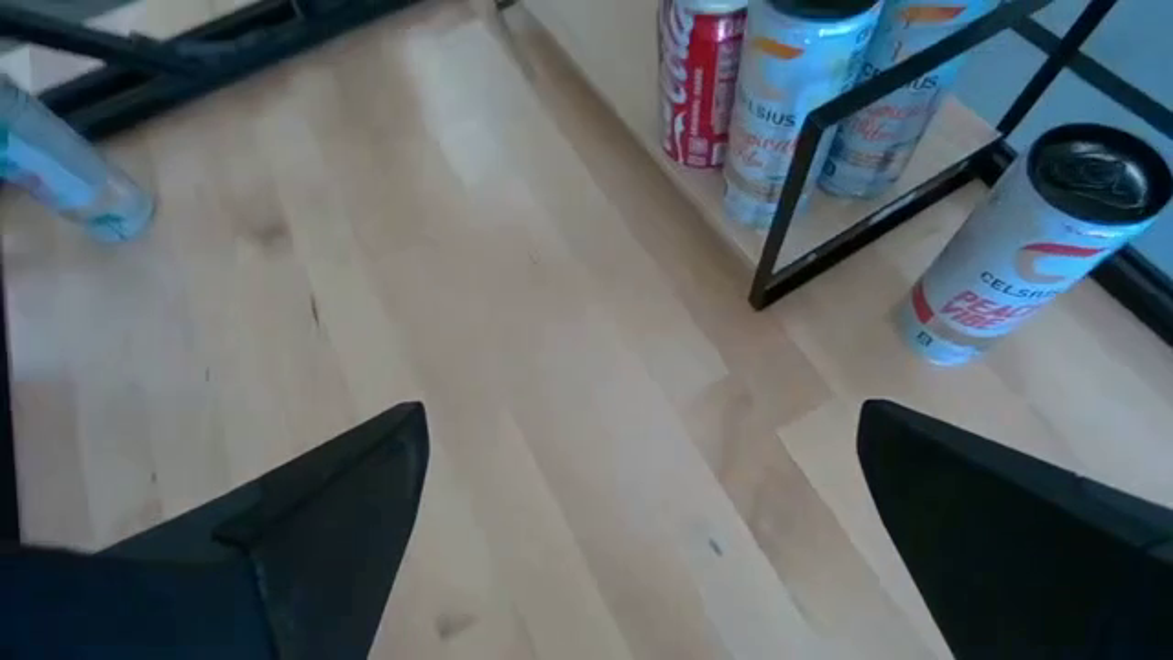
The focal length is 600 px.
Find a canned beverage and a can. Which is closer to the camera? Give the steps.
Canned beverage: at (1082, 193), depth ≈ 25.2 cm
Can: at (882, 131), depth ≈ 33.3 cm
Depths: 25.2 < 33.3
Closer to the camera: canned beverage
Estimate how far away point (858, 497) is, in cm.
35.4
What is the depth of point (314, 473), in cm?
7.5
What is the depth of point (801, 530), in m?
0.350
